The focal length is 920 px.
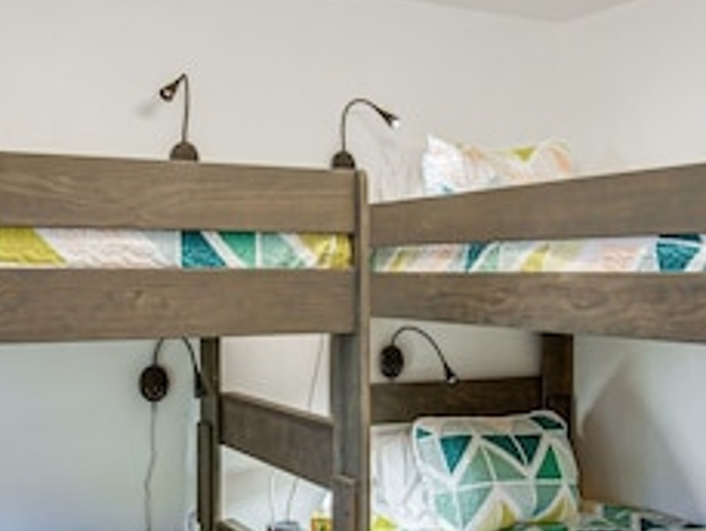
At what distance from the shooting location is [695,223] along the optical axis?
204cm

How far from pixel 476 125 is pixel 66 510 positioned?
2118mm

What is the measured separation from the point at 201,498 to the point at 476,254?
114 cm

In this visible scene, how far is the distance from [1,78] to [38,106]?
0.14m

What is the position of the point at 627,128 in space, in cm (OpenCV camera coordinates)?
(101, -52, 366)

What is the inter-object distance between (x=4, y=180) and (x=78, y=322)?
0.29 meters

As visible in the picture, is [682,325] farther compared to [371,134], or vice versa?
[371,134]

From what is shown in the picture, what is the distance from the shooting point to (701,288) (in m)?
2.04

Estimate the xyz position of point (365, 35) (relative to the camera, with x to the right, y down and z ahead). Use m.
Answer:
(0.02, -0.85, 3.43)

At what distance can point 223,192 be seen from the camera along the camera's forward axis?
5.93ft

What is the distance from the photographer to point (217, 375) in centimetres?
283

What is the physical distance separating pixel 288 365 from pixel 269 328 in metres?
1.37

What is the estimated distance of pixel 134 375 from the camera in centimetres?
289

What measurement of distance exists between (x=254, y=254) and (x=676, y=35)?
2233 mm

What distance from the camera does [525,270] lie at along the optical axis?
248 centimetres

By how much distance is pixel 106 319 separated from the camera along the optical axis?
1.68 meters

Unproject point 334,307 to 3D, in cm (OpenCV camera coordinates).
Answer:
(-5, 9, 194)

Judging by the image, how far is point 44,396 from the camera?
2750 mm

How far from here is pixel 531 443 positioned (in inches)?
131
